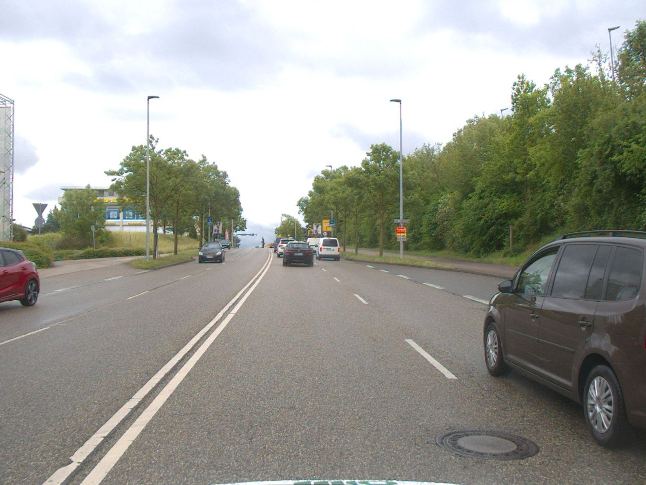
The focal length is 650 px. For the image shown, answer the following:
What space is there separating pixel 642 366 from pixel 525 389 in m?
2.22

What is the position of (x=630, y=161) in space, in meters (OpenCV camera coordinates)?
(10.10, -2.53, 21.59)

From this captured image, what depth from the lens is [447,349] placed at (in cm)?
935

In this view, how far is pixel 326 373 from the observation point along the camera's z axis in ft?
24.9

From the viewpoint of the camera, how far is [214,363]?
802 centimetres

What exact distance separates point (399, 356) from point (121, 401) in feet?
12.9

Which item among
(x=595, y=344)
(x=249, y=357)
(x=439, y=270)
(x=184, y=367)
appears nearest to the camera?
(x=595, y=344)

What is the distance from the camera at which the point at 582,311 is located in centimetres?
558

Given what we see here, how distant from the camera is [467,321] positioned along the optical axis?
12760 mm

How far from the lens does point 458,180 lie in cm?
4663

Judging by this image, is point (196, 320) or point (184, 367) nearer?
point (184, 367)

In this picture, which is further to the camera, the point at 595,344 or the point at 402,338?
the point at 402,338

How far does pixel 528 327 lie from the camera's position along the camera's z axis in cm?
682

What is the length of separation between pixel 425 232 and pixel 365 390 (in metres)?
53.8

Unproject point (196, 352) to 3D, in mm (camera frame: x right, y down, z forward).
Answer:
(-1697, 1405, 8754)

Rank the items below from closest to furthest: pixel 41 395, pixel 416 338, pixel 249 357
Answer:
pixel 41 395 → pixel 249 357 → pixel 416 338

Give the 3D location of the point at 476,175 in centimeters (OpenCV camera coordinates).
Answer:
(1016, -424, 4344)

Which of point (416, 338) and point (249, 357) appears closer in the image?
point (249, 357)

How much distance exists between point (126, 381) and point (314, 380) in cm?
205

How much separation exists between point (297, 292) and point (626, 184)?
43.2ft

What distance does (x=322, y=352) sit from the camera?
902 centimetres

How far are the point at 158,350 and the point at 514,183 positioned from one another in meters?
34.9

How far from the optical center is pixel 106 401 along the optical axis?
630cm
